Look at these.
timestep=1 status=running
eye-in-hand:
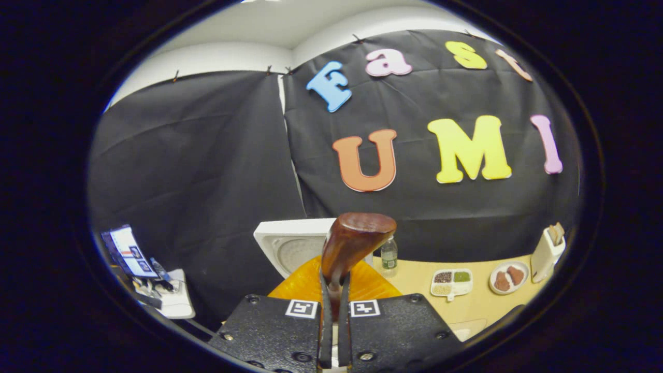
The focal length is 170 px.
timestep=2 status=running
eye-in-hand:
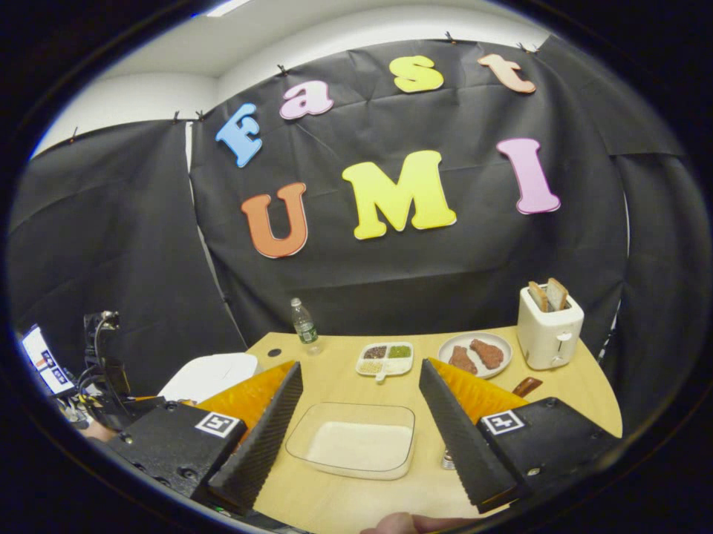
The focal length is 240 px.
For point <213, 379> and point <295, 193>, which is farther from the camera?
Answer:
Point <295, 193>
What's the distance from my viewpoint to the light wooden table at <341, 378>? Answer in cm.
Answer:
58.8 centimeters
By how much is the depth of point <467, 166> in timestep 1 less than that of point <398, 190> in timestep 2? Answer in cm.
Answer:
25.4 centimeters
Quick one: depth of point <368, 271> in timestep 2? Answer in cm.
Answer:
83.5 centimeters
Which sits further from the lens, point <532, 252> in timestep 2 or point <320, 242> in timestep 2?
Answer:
Point <320, 242> in timestep 2
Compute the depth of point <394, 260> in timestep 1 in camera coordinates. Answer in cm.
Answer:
52.6 centimeters
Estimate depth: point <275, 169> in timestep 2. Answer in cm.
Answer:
85.0 centimeters
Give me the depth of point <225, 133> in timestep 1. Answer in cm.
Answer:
77.2 centimeters
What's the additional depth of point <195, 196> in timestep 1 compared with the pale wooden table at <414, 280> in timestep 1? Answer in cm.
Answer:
23.7 centimeters
